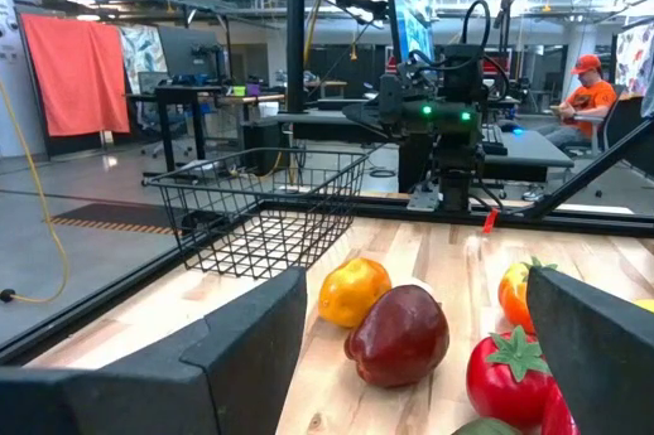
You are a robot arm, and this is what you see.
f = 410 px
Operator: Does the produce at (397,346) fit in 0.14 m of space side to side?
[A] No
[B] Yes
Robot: B
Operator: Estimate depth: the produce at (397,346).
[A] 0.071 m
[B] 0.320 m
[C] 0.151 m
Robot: B
